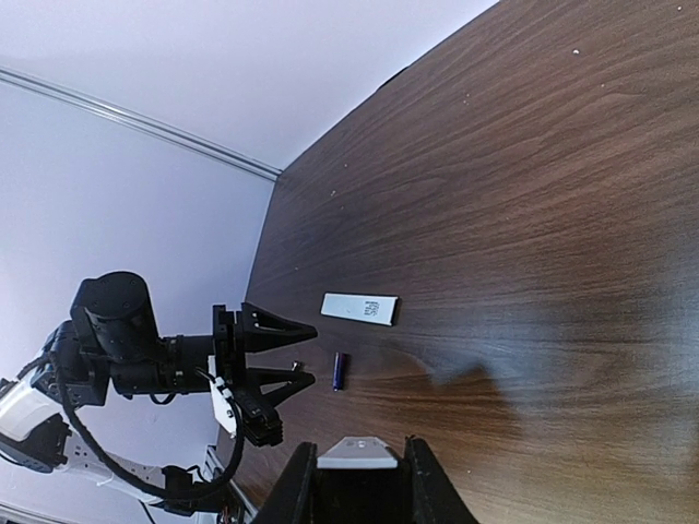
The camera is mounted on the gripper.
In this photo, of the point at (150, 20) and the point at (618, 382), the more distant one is the point at (150, 20).
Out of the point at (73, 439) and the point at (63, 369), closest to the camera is the point at (63, 369).
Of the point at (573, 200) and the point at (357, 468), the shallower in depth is the point at (357, 468).
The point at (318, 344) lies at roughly 48 centimetres from the camera.
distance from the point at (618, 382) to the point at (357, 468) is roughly 18 centimetres
